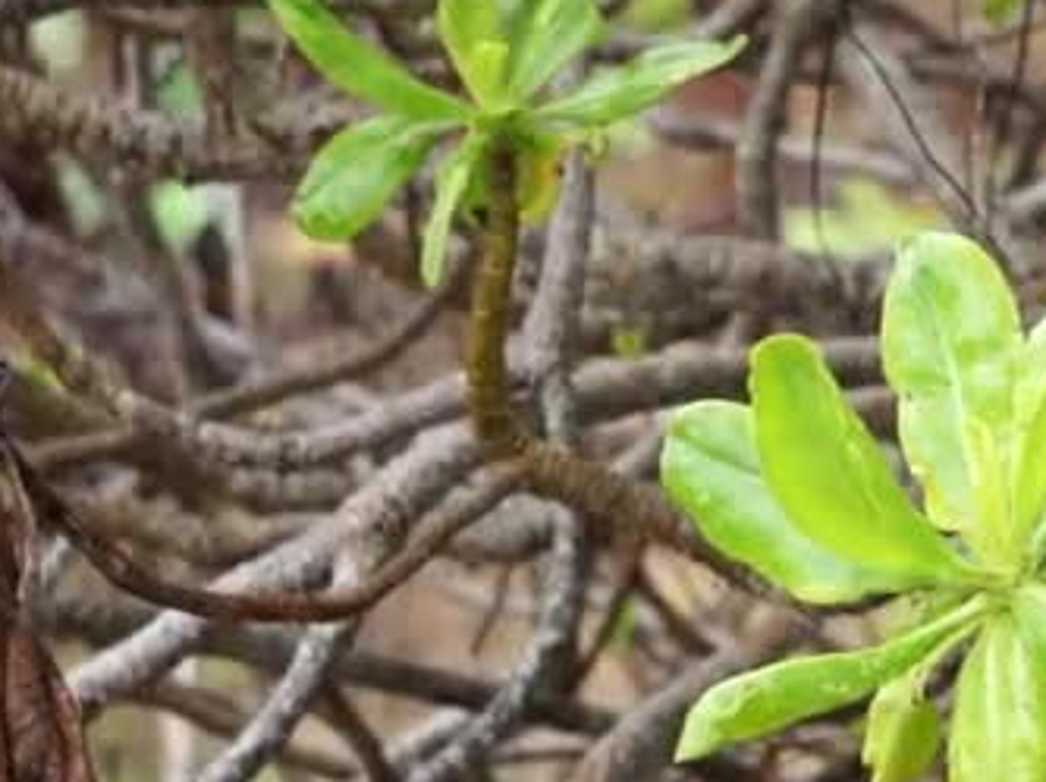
<question>What's the distance between the cluster of green leaves at (987,500) and the small green sprout at (494,95)? Answer in m.</question>
<answer>0.30 meters</answer>
